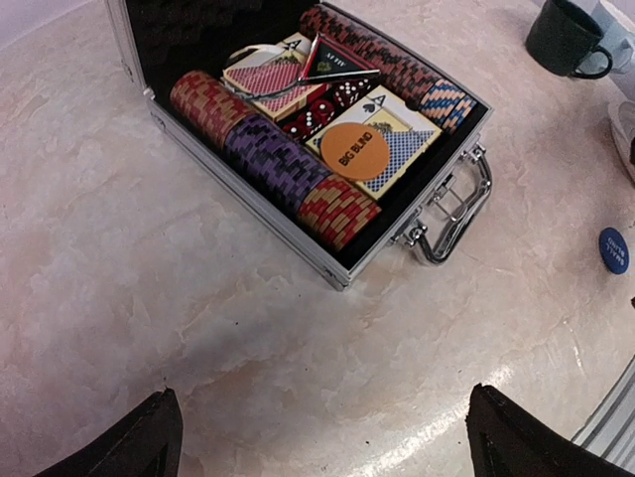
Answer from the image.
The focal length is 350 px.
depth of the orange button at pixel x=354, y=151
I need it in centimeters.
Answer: 23.3 centimetres
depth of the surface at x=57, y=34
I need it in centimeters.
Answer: 31.0 centimetres
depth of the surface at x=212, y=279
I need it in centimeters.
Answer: 22.1 centimetres
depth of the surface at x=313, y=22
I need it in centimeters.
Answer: 27.6 centimetres
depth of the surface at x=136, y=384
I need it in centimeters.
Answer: 19.0 centimetres
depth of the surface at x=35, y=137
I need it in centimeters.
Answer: 25.0 centimetres
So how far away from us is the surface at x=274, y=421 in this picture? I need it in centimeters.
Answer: 19.2 centimetres
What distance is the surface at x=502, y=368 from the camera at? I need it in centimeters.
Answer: 21.6 centimetres
